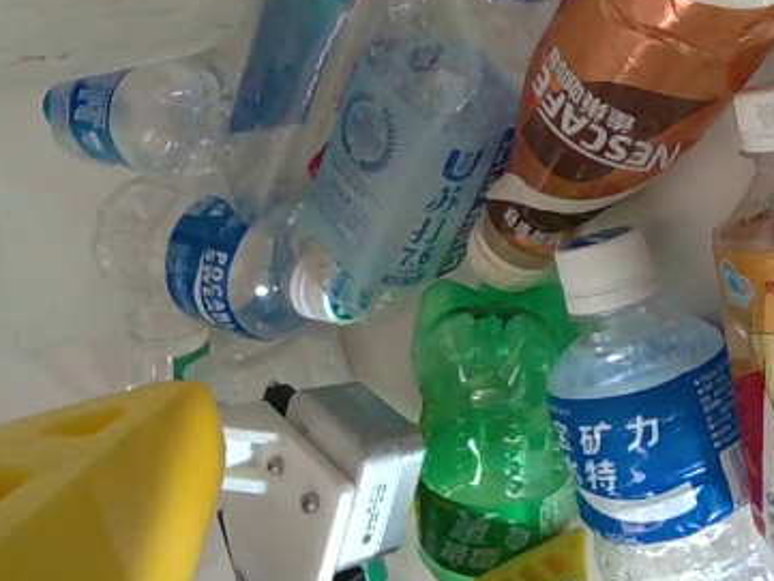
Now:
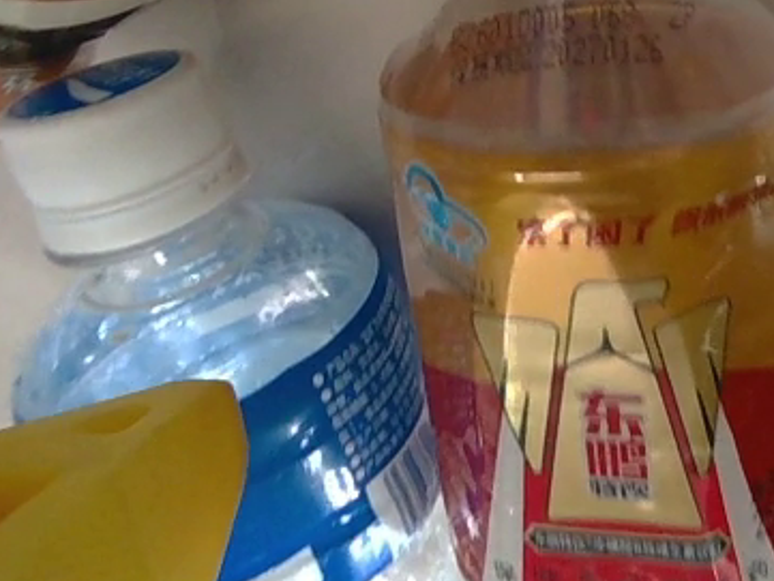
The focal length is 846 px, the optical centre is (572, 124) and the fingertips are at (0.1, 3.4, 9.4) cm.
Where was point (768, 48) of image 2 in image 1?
out of view
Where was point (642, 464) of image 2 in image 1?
out of view
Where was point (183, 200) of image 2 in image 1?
[633, 290]
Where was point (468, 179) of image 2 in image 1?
[746, 264]
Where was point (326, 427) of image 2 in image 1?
[699, 410]
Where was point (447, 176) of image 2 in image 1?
[737, 265]
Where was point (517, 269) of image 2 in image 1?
[766, 306]
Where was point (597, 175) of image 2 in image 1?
out of view
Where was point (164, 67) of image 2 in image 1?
[623, 230]
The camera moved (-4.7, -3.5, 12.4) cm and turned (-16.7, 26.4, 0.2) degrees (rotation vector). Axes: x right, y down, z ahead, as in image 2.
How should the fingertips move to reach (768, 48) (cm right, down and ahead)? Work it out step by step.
Match in image 1: out of view, so can't triangulate
Depth by eye ≈ 10.0 cm
Right of the camera = (x − centre x) × depth ÷ focal length = (768 − 572) × 10.0 ÷ 846 = 2.3 cm
Down from the camera = (y − centre y) × depth ÷ focal length = (48 − 124) × 10.0 ÷ 846 = -0.9 cm
Offset = (right, down, depth) − fingertips = (2.3, -0.9, 10.0) − (0.1, 3.4, 9.4) = (2.2, -4.3, 0.6) cm
Would closing now pinch that exact spot? no
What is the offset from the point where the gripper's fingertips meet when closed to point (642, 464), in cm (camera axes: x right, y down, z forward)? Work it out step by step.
Match in image 1: out of view, so can't triangulate
Depth by eye ≈ 10.7 cm
Right of the camera = (x − centre x) × depth ÷ focal length = (642 − 572) × 10.7 ÷ 846 = 0.9 cm
Down from the camera = (y − centre y) × depth ÷ focal length = (464 − 124) × 10.7 ÷ 846 = 4.3 cm
Offset = (right, down, depth) − fingertips = (0.9, 4.3, 10.7) − (0.1, 3.4, 9.4) = (0.8, 0.9, 1.3) cm
Would closing now pinch that exact spot? maybe
